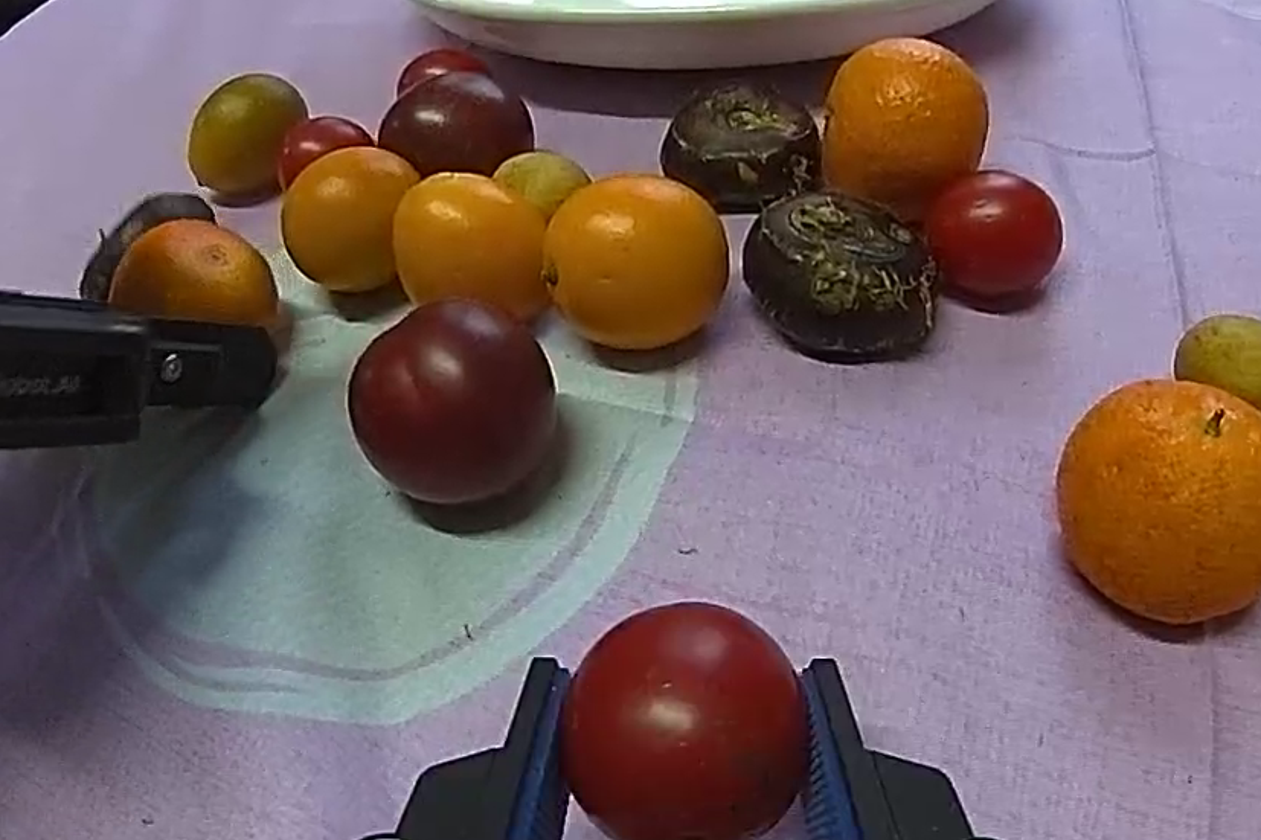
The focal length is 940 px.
Prompt: A lid slides in horizontally and hides the orange near (1176, 488) only after hiding the red tomato near (683, 715). From which side of the image does it enter: right or left?
Response: left

Prompt: If a vertical line is drawn on the image halfway between the dark fruit near (455, 406) and the red tomato near (683, 715), is the red tomato near (683, 715) to its right or left?
Response: right

Prompt: Would it be a mistake to say the red tomato near (683, 715) is farther from the camera than the dark fruit near (455, 406)?
Response: yes

Prompt: To stretch a string straight from the camera to one object, which needs the shorter string, the dark fruit near (455, 406) or the red tomato near (683, 715)?
Response: the red tomato

Prompt: Suppose the picture is shown in a mirror. Does the orange near (1176, 488) then appear on the left?
Response: yes

